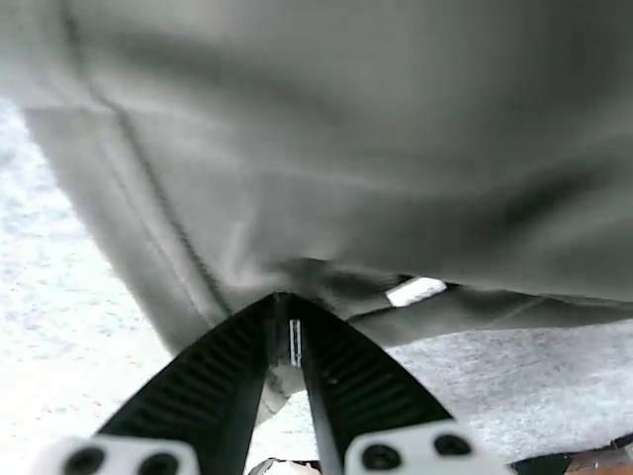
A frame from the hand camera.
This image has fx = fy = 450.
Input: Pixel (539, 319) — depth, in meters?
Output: 0.149
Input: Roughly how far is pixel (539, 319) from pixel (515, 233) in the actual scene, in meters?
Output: 0.049
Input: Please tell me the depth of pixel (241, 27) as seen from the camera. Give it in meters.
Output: 0.080
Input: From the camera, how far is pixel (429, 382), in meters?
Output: 0.194
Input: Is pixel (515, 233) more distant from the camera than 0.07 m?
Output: yes
